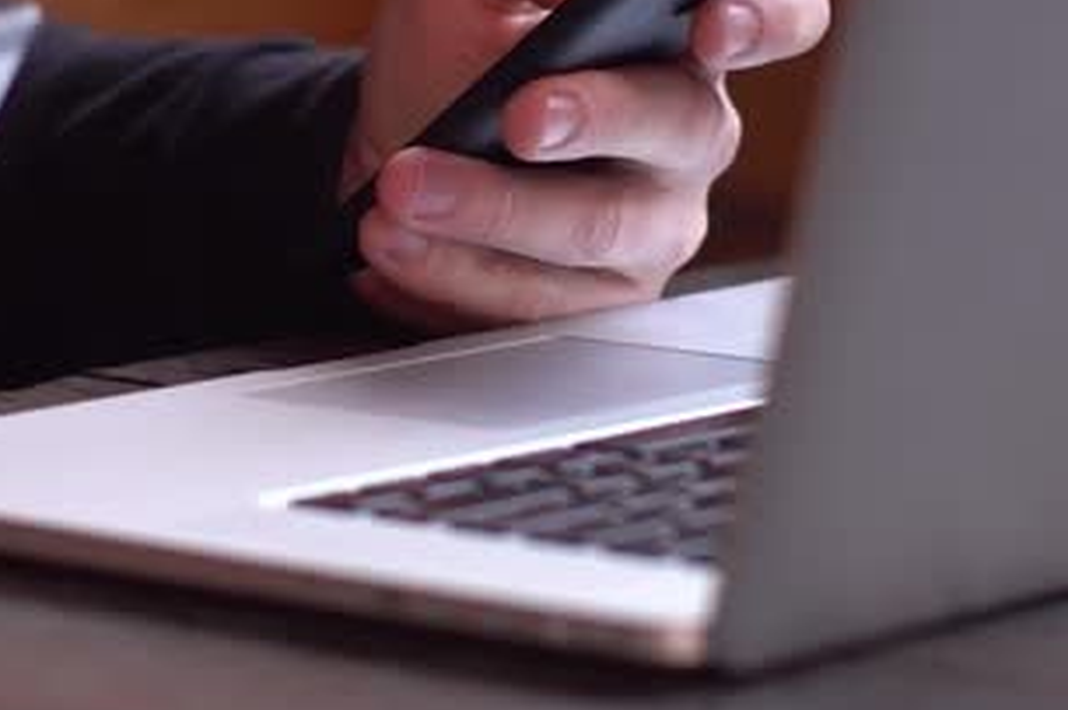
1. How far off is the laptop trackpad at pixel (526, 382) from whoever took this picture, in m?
0.951 m
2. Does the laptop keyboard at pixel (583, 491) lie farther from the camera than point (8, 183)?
no
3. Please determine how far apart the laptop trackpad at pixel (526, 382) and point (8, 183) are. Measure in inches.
11.8 in
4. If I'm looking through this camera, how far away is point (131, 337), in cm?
116.0 cm
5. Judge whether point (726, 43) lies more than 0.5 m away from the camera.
yes
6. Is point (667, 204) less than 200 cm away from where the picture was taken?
yes
